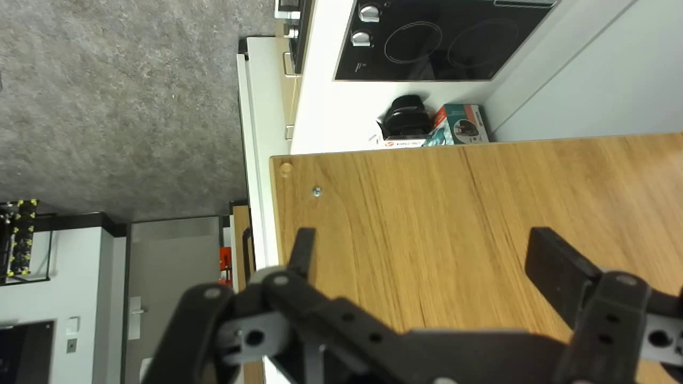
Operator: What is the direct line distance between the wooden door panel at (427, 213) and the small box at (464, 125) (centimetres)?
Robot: ~109 centimetres
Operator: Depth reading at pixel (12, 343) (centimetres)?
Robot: ~322 centimetres
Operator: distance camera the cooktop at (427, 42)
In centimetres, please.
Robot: ~103 centimetres
